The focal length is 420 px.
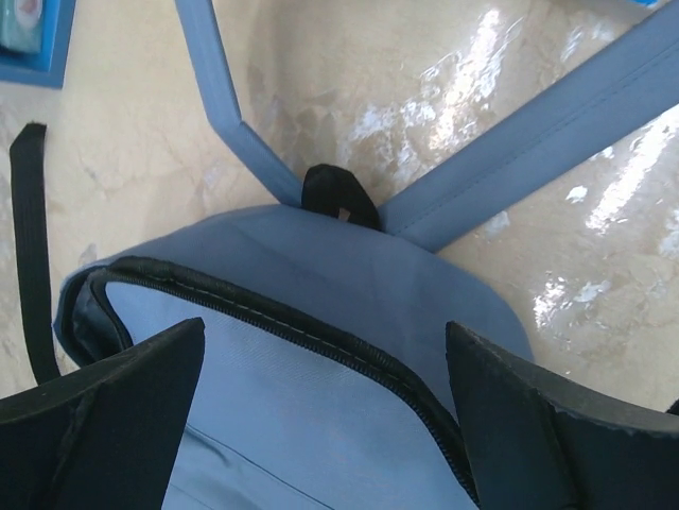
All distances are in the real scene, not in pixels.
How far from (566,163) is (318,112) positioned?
158 millimetres

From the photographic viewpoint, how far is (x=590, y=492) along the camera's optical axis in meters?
0.06

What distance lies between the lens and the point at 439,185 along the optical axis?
259 mm

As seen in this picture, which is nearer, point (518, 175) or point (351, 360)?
point (351, 360)

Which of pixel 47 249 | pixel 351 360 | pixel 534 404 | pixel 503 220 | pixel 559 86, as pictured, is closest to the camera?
pixel 534 404

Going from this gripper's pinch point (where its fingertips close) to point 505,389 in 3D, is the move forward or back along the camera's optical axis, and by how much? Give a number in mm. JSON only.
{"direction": "back", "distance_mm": 57}

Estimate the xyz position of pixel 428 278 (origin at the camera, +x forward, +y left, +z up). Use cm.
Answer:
(22.6, -4.5, -1.1)

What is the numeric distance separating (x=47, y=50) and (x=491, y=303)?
1.308 ft

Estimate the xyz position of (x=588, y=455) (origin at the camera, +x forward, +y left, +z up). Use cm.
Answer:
(6.1, -3.6, -2.9)

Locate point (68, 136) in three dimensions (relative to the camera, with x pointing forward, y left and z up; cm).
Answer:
(37.0, 25.1, 11.0)

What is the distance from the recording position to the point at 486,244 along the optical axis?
261mm

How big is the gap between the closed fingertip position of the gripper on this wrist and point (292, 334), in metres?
0.01

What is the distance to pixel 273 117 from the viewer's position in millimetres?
293

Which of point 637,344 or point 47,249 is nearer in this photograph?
point 637,344

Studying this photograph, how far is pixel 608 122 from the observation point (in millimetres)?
219

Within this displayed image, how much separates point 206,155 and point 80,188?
0.15 m

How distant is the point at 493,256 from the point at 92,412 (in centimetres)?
23.3

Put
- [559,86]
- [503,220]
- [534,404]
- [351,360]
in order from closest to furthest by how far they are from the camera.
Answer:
1. [534,404]
2. [351,360]
3. [559,86]
4. [503,220]

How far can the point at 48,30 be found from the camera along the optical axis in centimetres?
33.2

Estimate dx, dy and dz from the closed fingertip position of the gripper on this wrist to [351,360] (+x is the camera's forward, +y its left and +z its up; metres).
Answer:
(0.000, -0.010, -0.012)

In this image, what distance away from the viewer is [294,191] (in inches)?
10.53

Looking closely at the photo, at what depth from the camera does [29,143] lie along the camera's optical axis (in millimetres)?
381

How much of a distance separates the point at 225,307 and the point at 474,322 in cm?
13.0

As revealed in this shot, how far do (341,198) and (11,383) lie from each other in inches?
20.13

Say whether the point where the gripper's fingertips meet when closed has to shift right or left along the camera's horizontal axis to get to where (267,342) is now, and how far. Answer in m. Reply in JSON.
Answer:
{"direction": "left", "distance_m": 0.023}

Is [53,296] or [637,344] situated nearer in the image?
[637,344]

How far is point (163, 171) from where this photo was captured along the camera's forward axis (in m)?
0.34
